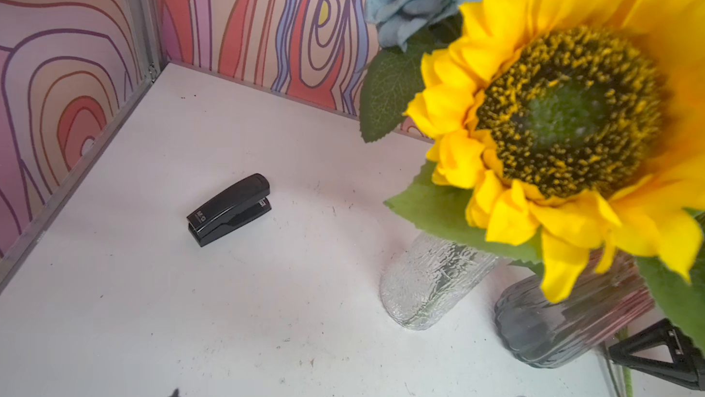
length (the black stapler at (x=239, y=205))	0.101 m
